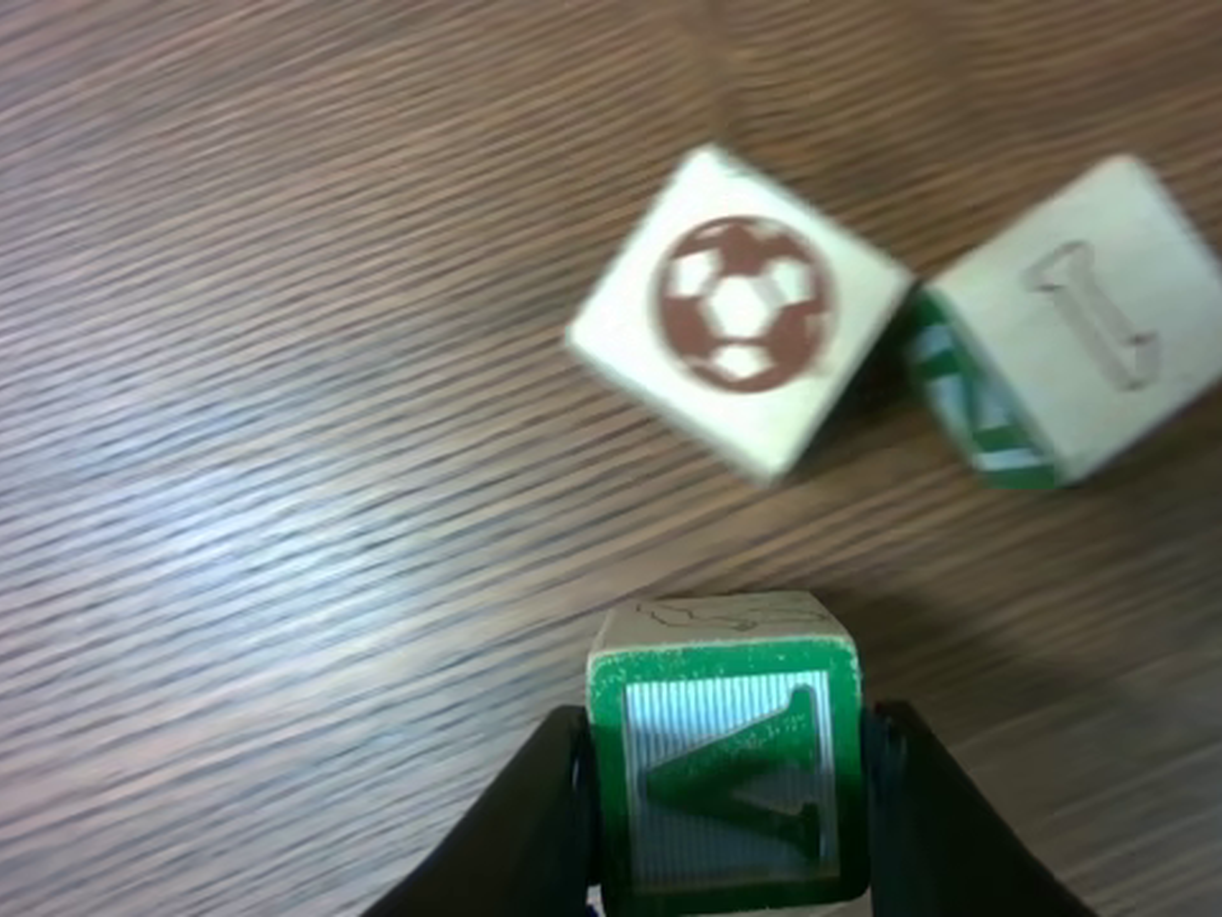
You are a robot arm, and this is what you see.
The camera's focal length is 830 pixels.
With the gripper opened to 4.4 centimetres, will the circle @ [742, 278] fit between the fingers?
Yep.
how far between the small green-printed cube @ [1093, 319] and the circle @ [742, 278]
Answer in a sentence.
As the crow flies, the small green-printed cube @ [1093, 319] to the circle @ [742, 278] is 4.3 centimetres.
